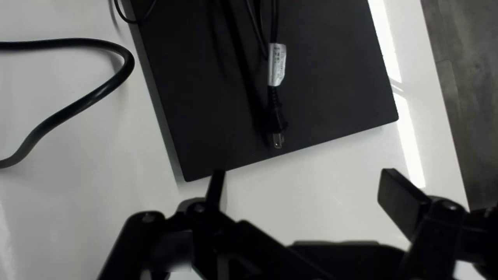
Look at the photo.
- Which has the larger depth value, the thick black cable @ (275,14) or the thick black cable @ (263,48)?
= thick black cable @ (263,48)
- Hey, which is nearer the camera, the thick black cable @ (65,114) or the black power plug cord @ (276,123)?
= thick black cable
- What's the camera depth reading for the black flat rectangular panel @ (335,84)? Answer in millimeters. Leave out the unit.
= 287
